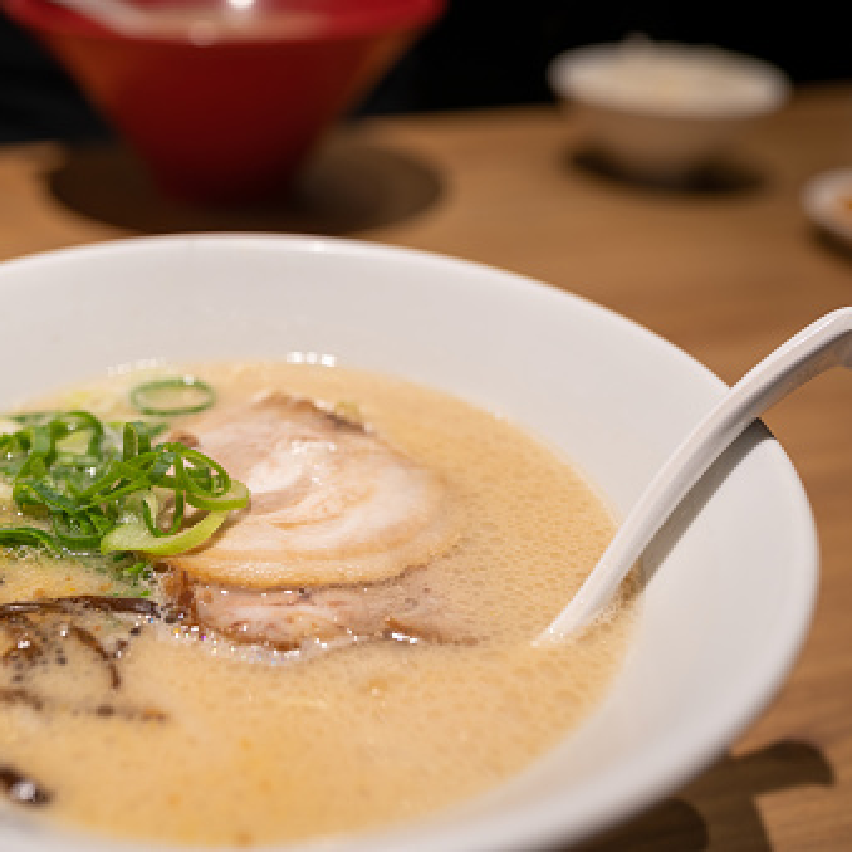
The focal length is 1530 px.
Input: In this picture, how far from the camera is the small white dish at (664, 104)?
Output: About 59.3 centimeters from the camera.
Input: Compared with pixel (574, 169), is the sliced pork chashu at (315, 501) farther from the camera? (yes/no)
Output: No
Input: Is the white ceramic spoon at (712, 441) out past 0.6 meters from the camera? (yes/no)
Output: No
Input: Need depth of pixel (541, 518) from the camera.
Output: It's 33.4 centimeters away.
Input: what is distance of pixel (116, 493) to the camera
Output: Estimated at 31.4 centimeters.
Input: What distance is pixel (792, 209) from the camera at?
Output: I'd say 58.5 centimeters.
